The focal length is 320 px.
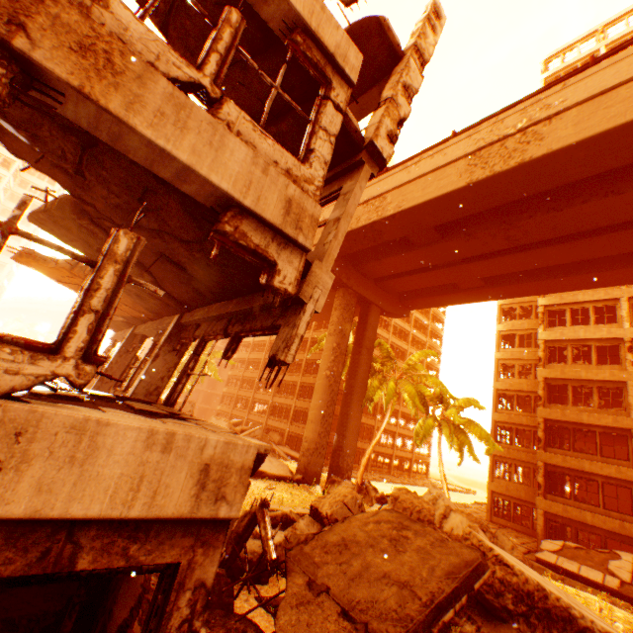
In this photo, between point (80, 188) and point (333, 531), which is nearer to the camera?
point (80, 188)

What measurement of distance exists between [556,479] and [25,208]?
32.9 metres

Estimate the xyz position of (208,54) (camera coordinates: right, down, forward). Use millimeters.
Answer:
(-1183, -2857, 3457)

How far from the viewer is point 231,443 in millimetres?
3070

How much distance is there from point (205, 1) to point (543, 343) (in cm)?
2887

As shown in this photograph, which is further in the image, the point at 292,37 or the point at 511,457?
the point at 511,457

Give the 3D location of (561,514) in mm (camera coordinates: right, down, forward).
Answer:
(15771, 12776, 20391)

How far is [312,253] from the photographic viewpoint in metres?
5.15

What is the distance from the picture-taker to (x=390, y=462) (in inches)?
1708

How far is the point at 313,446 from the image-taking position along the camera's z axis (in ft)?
65.6

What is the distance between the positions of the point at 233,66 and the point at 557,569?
25106mm

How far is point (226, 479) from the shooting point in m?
3.00

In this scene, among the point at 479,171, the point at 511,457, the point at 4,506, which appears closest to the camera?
the point at 4,506

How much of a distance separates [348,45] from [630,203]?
48.9 feet

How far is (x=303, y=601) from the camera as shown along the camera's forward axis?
183 inches

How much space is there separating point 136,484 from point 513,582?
264 inches

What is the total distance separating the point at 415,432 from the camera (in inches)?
844

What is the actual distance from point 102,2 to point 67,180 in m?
2.60

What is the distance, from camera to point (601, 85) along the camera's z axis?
11000mm

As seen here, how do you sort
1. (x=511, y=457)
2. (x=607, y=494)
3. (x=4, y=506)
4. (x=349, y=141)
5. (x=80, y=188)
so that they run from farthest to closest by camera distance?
(x=607, y=494)
(x=511, y=457)
(x=349, y=141)
(x=80, y=188)
(x=4, y=506)

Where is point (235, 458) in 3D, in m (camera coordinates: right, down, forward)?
(-0.79, 1.38, 3.08)

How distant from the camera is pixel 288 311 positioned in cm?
470

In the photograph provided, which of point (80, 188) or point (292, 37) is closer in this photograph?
point (292, 37)
